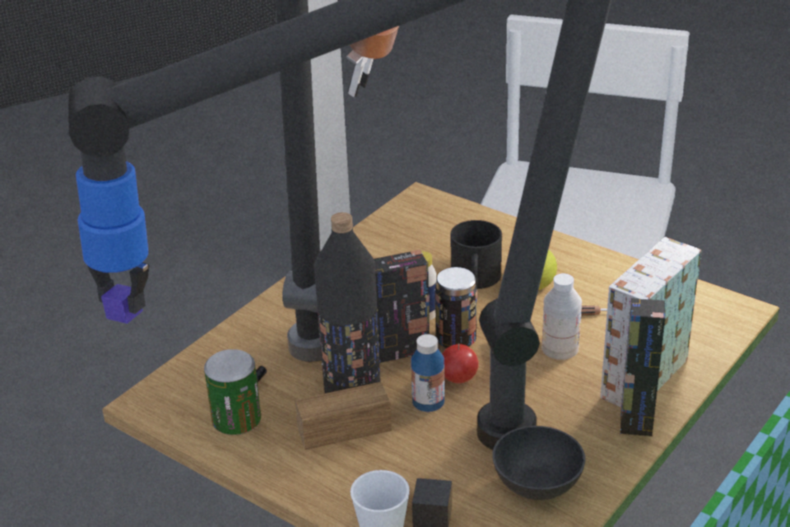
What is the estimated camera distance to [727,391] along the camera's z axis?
3.116 m

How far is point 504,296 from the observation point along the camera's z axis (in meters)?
1.690

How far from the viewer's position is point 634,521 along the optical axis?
2.763 meters

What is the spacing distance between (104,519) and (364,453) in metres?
1.206

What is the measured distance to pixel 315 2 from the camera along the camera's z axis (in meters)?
3.156

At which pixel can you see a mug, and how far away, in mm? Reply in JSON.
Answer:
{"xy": [477, 250], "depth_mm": 2108}

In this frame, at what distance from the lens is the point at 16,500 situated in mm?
2878

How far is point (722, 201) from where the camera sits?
12.663 feet

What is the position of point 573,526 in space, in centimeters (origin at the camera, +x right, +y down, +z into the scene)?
(24.1, 35.4, 168.9)

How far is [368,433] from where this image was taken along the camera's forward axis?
1.848 meters

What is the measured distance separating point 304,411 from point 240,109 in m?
2.797

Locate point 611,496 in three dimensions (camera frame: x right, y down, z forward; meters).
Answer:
(0.298, 0.322, 1.732)

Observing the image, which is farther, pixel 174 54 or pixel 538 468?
pixel 174 54

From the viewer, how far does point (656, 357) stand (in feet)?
5.741

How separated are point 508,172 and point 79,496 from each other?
1288 mm

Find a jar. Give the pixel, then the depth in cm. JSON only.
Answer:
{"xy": [455, 307], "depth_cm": 196.0}

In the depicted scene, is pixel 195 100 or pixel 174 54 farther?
pixel 174 54

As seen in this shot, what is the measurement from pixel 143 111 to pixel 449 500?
0.662 meters

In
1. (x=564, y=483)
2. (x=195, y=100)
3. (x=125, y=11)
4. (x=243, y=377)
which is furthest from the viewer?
(x=125, y=11)
